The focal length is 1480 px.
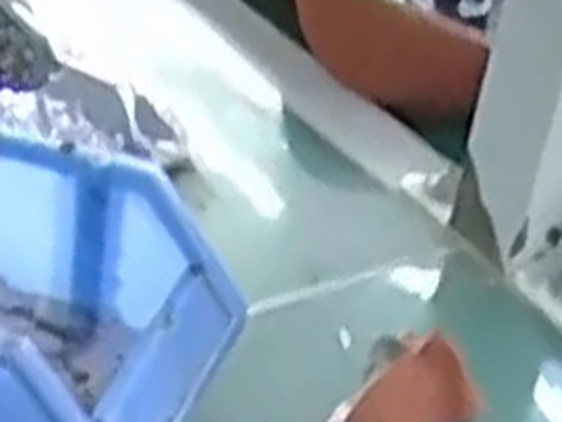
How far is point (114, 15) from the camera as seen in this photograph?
0.816 m

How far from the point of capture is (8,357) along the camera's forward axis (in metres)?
0.443

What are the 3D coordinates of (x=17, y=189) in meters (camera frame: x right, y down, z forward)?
(-0.098, -0.008, 0.547)

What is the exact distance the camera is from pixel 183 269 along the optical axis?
530 millimetres

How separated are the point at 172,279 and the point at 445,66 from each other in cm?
29.6

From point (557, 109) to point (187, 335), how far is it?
0.181 metres

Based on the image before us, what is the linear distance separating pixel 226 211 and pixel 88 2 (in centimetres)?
19.1

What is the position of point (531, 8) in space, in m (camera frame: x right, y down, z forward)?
(0.095, -0.078, 0.589)

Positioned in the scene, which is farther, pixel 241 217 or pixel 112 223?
pixel 241 217

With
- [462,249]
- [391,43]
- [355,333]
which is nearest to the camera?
[355,333]

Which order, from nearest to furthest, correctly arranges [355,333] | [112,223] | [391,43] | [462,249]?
[112,223] < [355,333] < [462,249] < [391,43]

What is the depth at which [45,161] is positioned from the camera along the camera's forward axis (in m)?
0.538

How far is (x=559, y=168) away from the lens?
0.615 meters

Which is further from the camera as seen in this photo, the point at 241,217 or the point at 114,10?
the point at 114,10

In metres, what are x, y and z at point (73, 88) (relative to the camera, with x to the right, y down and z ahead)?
(-0.097, -0.058, 0.691)

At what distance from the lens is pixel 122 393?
47.5 cm

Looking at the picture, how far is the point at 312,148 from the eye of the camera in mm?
792

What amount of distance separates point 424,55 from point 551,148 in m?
0.179

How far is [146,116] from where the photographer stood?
67.9 cm

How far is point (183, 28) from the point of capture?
2.735 feet

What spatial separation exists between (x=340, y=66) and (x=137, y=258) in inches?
10.55

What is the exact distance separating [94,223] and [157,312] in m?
0.049

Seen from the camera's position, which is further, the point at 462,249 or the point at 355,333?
the point at 462,249
